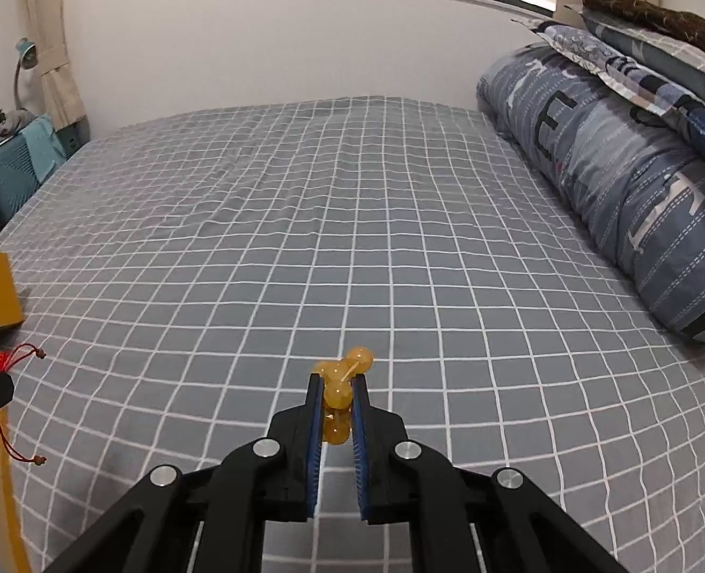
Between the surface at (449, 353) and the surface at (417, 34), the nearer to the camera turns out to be the surface at (449, 353).
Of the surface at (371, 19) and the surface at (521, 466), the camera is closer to the surface at (521, 466).
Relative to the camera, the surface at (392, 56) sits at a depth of 795 mm.
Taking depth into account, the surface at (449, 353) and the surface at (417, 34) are 909 mm apart.
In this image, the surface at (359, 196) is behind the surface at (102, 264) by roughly 142 mm.
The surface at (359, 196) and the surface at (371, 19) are 628 mm apart.
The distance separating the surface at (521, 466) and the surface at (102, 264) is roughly 615 mm.
